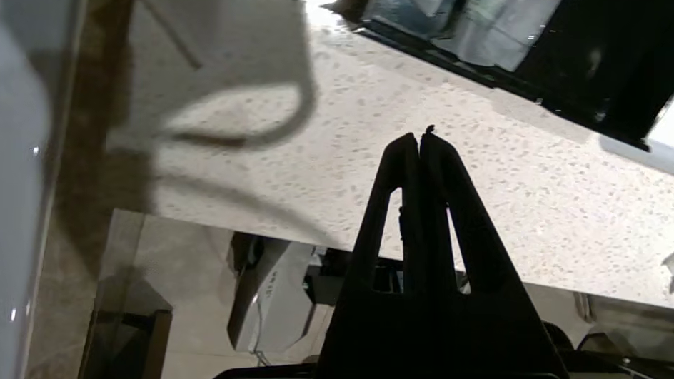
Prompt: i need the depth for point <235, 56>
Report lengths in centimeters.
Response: 26.0 cm.

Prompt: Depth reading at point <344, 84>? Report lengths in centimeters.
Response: 27.8 cm.

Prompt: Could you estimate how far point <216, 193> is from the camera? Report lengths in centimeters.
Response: 29.7 cm.

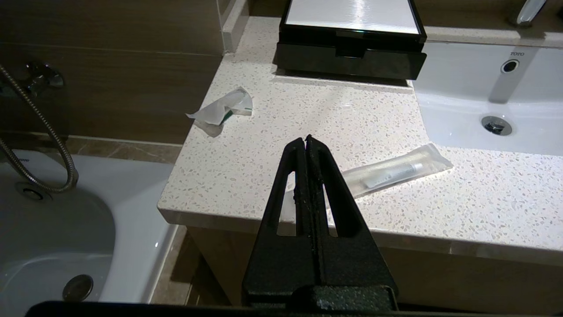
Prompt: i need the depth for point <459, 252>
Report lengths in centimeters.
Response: 30.0 cm.

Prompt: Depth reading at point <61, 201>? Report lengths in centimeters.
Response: 66.7 cm.

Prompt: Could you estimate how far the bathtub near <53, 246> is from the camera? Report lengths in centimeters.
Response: 86.4 cm.

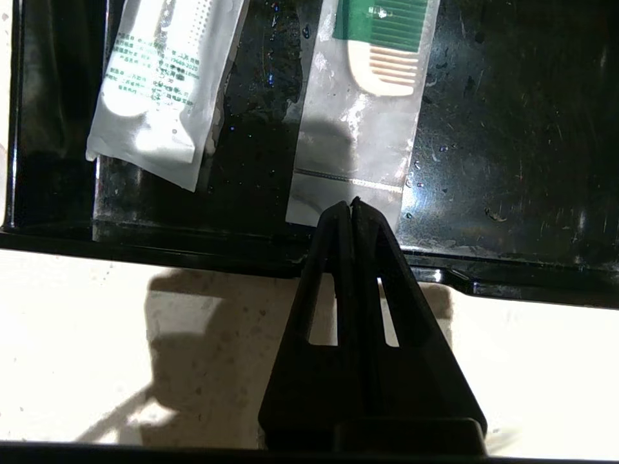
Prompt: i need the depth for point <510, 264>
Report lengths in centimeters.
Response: 15.5 cm.

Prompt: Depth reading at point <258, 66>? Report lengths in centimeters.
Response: 15.3 cm.

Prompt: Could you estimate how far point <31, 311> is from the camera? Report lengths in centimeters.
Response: 16.1 cm.

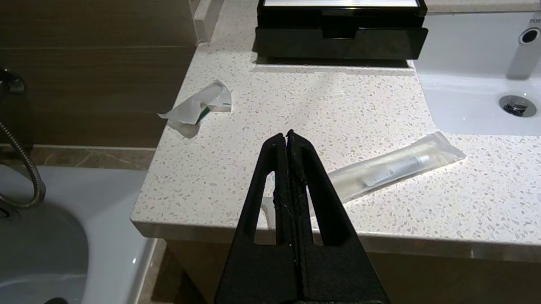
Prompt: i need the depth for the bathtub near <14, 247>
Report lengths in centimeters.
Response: 78.5 cm.

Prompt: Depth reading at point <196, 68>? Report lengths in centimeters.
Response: 46.2 cm.

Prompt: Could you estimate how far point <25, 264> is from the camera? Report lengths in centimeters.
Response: 84.7 cm.

